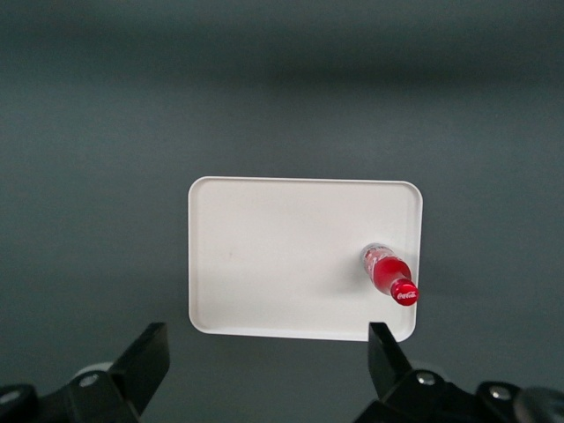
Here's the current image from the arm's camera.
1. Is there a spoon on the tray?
No, there's no spoon.
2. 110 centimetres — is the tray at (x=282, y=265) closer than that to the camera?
yes
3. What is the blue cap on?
The cap is red, not blue, and it's on a Coca-Cola bottle.
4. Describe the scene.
A white rectangular tray sits on a dark grey-green surface, with a small Coca-Cola bottle with a red cap near its right edge. Black gripper parts are visible at the bottom of the view.
